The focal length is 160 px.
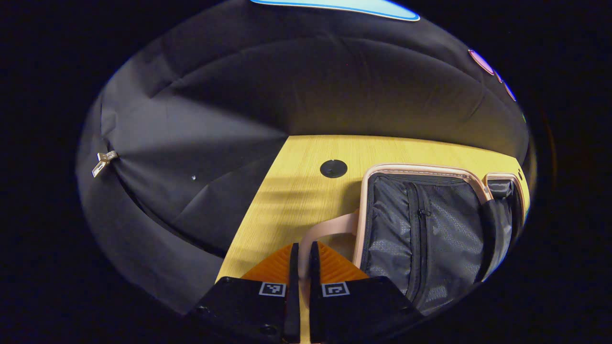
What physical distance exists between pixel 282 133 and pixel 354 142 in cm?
19.1

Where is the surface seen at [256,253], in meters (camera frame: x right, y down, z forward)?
(-0.076, 0.130, 0.190)

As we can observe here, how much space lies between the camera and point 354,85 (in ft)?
0.734

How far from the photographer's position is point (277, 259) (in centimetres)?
10.2

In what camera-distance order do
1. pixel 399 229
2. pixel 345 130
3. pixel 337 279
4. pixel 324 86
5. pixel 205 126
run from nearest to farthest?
pixel 337 279
pixel 399 229
pixel 324 86
pixel 205 126
pixel 345 130

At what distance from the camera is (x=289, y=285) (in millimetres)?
66

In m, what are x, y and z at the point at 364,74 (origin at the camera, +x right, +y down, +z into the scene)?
(0.093, -0.192, 0.193)

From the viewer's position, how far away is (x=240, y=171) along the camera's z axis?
408 mm

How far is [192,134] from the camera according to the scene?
10.99 inches

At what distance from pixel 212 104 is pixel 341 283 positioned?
395mm

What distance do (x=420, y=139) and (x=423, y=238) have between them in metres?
0.339

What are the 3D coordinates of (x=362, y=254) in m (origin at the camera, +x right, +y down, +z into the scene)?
(0.051, 0.086, 0.122)

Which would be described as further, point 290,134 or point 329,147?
point 290,134

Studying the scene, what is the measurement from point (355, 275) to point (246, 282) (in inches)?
2.63

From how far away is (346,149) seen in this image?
346 mm

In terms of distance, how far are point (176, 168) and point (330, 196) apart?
383 mm

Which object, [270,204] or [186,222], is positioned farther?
[186,222]

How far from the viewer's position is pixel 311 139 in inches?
15.56

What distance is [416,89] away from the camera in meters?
0.187

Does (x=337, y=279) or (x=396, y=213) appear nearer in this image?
(x=337, y=279)

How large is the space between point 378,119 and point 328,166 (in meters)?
0.170

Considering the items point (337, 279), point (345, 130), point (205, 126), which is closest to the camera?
point (337, 279)

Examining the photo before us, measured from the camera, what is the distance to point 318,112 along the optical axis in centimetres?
31.0
